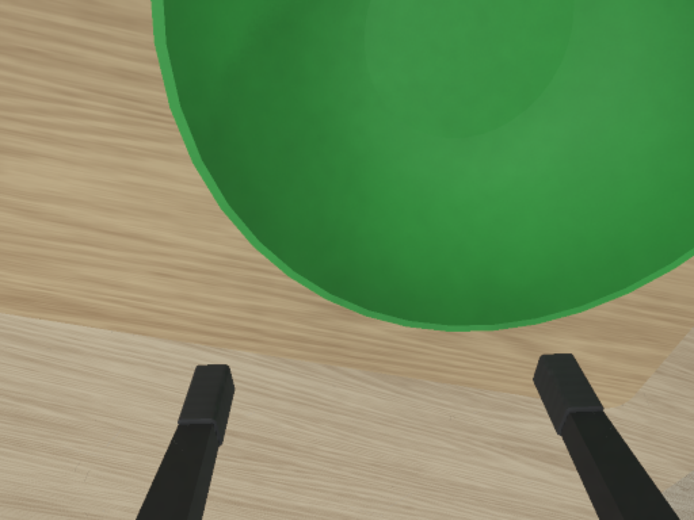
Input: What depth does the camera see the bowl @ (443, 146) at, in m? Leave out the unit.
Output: 0.183
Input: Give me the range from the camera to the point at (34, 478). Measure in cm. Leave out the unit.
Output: 32.5
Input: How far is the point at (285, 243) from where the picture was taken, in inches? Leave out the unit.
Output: 6.1
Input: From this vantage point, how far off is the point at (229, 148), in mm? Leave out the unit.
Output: 143
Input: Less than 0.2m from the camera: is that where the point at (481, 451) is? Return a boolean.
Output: False
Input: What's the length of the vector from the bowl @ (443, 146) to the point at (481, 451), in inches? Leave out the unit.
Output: 8.6
